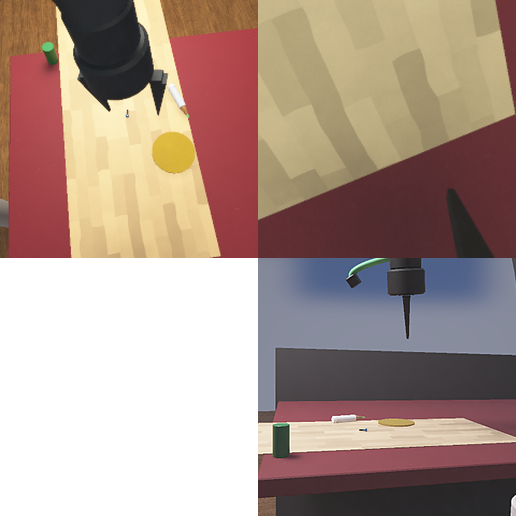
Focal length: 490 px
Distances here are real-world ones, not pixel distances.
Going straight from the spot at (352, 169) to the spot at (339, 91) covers 91 millimeters.
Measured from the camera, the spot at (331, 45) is 377 millimeters away.
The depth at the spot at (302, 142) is 431 millimeters.
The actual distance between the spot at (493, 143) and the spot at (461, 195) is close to 73 millimeters.
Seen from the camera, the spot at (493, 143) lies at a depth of 496 millimeters.
